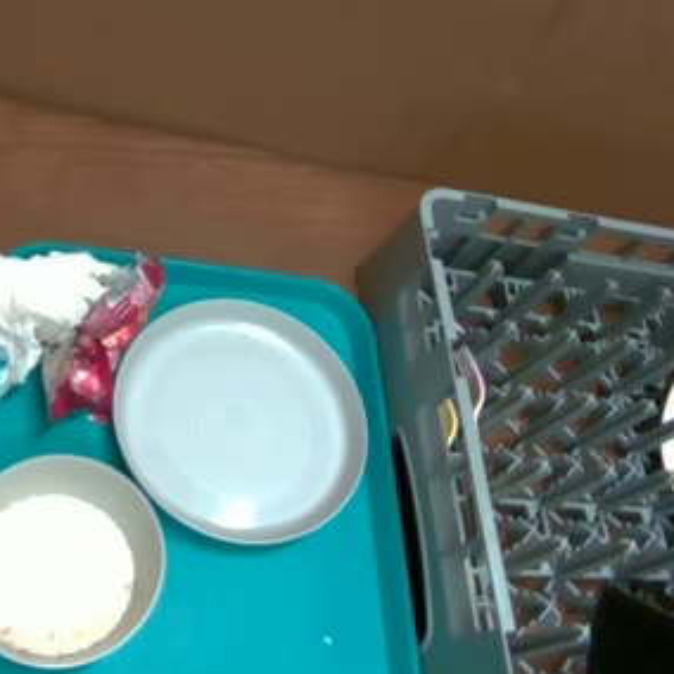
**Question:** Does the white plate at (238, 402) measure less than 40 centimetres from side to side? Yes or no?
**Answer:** yes

